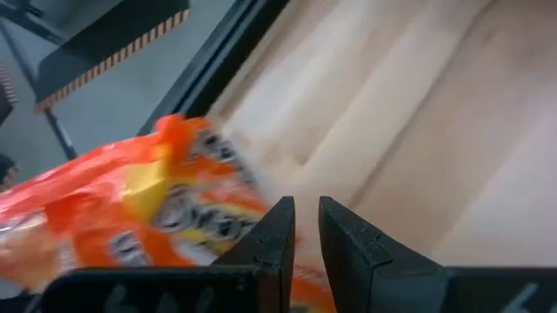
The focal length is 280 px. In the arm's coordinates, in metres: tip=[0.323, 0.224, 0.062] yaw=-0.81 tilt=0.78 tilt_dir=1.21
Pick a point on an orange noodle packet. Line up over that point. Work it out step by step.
Orange noodle packet: at (149, 216)
Where the gripper would land: (342, 225)
Offset right in the picture ≈ -0.042 m
Offset up in the picture ≈ -0.005 m (measured in the arm's xy plane; from this camera angle, the point appears above the landing spot)
Picture right, in the arm's axes = (cos(yaw), sin(yaw)) = (cos(-0.81), sin(-0.81)) = (0.689, -0.724)
Picture up, in the arm's axes = (-sin(yaw), cos(yaw)) = (0.724, 0.689)
Move = offset right × picture right + offset up × picture up = -0.042 × (0.689, -0.724) + (-0.005) × (0.724, 0.689) = (-0.033, 0.027) m
Target = tip + move = (0.323, 0.224) + (-0.033, 0.027) = (0.290, 0.251) m
Distance to move = √((-0.033)² + 0.027²) = 0.043 m
Lined up already (within 0.02 m)? 0.043 ≥ 0.02, so no
